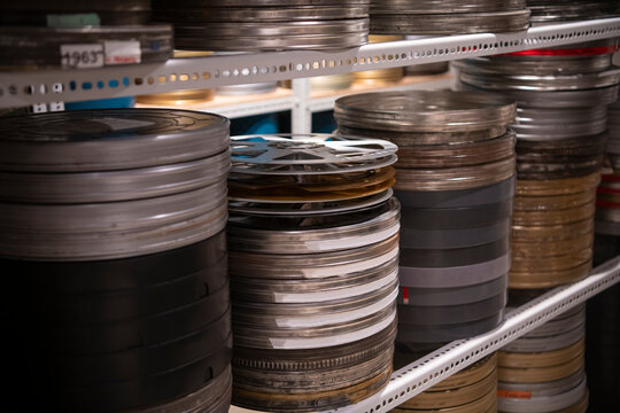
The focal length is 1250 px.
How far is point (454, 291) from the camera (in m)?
2.593
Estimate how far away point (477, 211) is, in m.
2.565
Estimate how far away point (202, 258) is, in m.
2.017
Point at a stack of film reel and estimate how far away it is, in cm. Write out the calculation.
Pixel: (444, 204)
Endpoints: (431, 92), (463, 337)
Apparent size = √((463 − 431)² + (337 − 92)²) = 247 px
Physical size ≈ 51.0 cm
Depth = focal length × physical size / apparent size = 1250 × 51.0 / 247 = 258.1 cm
